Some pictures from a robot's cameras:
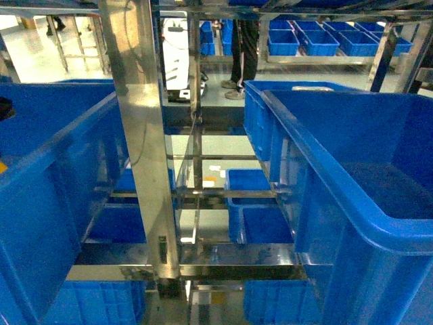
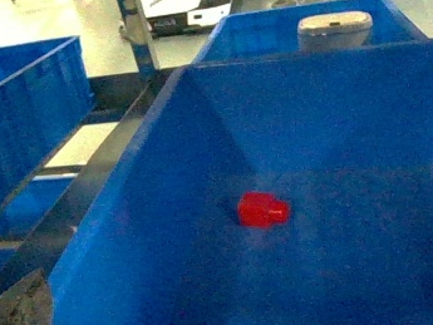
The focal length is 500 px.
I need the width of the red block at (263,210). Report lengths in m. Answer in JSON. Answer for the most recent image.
{"result_m": 0.046}
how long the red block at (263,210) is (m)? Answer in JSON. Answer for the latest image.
{"result_m": 0.067}
